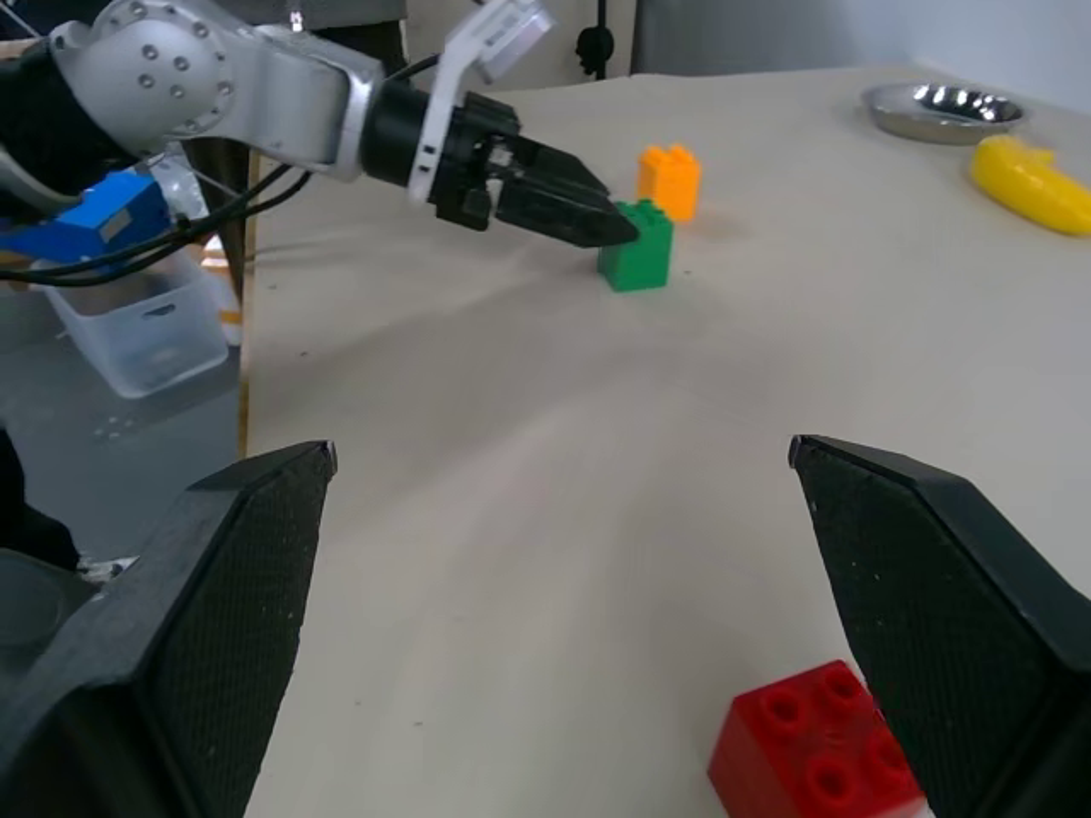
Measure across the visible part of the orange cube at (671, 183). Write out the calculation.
Physical span ≈ 3.9 cm
Endpoints: (638, 183), (698, 183)
Span in pixels = 698 - 638 = 60 px
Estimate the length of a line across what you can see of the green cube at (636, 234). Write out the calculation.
Physical span ≈ 4.9 cm
Endpoints: (631, 290), (639, 202)
Span in pixels = sqrt((639 - 631)^2 + (290 - 202)^2) = 88 px
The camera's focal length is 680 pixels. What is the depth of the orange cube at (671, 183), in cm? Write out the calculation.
Distance = focal length * physical span / span in pixels = 680 * 3.9 / 60 = 44.2 cm
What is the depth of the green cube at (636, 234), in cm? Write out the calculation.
Distance = focal length * physical span / span in pixels = 680 * 4.9 / 88 = 37.9 cm
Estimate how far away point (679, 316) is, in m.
0.366
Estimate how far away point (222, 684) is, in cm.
6.5
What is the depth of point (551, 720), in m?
0.192
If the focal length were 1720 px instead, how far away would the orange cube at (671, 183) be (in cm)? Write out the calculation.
Distance = focal length * physical span / span in pixels = 1720 * 3.9 / 60 = 111.8 cm
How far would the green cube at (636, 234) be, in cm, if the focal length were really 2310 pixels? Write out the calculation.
Distance = focal length * physical span / span in pixels = 2310 * 4.9 / 88 = 128.6 cm
